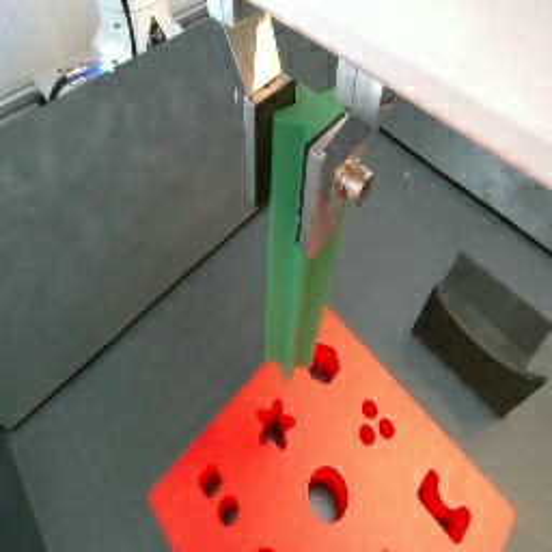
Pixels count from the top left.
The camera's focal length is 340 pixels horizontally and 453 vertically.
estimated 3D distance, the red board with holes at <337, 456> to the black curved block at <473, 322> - 0.242 metres
